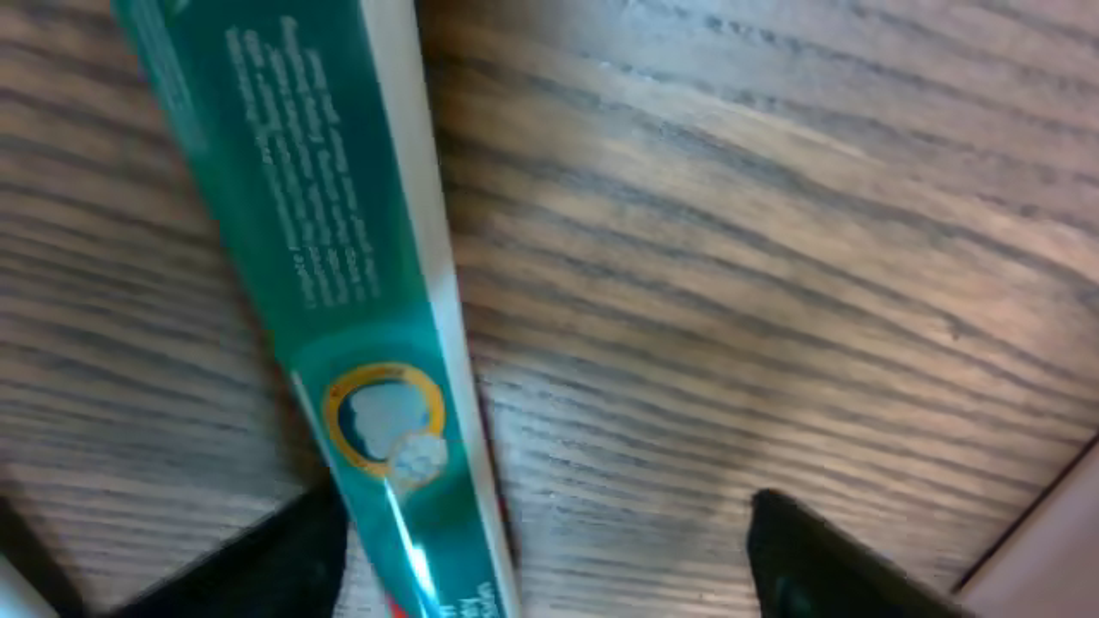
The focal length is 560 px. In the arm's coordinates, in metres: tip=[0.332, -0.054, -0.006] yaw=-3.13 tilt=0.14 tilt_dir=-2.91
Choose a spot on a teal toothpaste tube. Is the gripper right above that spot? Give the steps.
Teal toothpaste tube: at (287, 76)
Spot straight below the gripper: (542, 490)
Offset right in the picture ≈ -0.027 m
Offset up in the picture ≈ 0.068 m
Picture right, in the arm's axes = (cos(yaw), sin(yaw)) = (cos(-3.13), sin(-3.13)) = (-1.000, -0.012)
Picture up, in the arm's axes = (-sin(yaw), cos(yaw)) = (0.012, -1.000)
Move = offset right × picture right + offset up × picture up = -0.027 × (-1.000, -0.012) + 0.068 × (0.012, -1.000) = (0.028, -0.068) m
Target = tip + move = (0.332, -0.054) + (0.028, -0.068) = (0.360, -0.122) m
Length of the move = √(0.028² + (-0.068)²) = 0.074 m
Lined up (within 0.02 m)? 0.074 ≥ 0.02, so no
